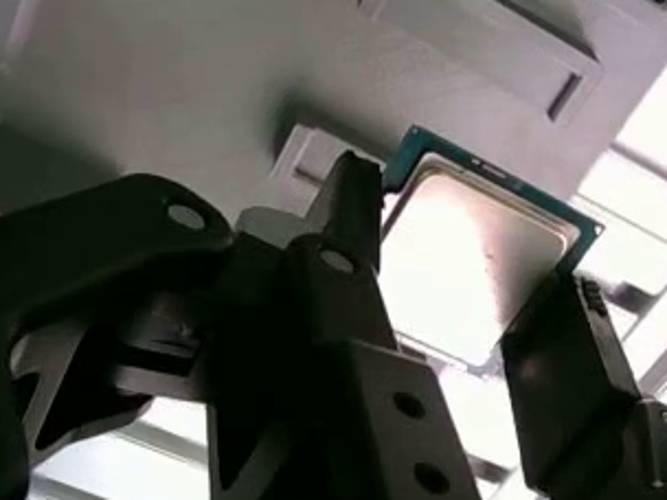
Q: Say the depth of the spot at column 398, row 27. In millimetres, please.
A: ~204 millimetres
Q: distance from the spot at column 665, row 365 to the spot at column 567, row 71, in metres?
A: ~0.111 metres
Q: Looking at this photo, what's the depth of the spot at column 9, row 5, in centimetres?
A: ~20.8 centimetres
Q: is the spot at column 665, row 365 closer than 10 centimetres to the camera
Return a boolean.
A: false
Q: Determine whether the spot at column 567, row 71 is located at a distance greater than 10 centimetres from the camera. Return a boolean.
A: true
